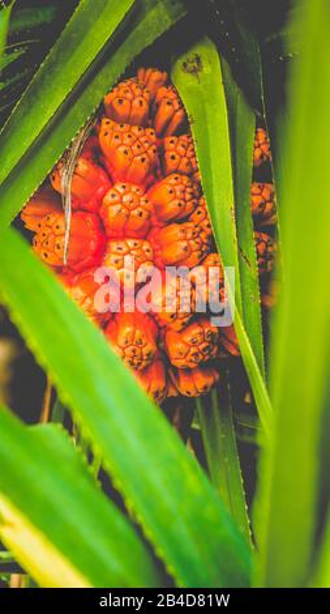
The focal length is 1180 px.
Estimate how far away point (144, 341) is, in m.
0.707
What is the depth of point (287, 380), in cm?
41.6
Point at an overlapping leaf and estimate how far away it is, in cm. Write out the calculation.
Position in the image: (219, 187)
Opposite edges: (196, 46), (266, 434)
Apparent size = sqrt((266 - 196)**2 + (434 - 46)**2) = 394 px
Actual size ~ 22.6 cm
Depth = focal length * actual size / apparent size = 1180 * 22.6 / 394 = 67.7 cm
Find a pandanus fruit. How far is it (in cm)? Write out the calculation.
Position in the image: (146, 235)
Opposite edges: (118, 84), (175, 395)
Apparent size = sqrt((175 - 118)**2 + (395 - 84)**2) = 316 px
Actual size ~ 19.1 cm
Depth = focal length * actual size / apparent size = 1180 * 19.1 / 316 = 71.3 cm
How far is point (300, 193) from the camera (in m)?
0.404
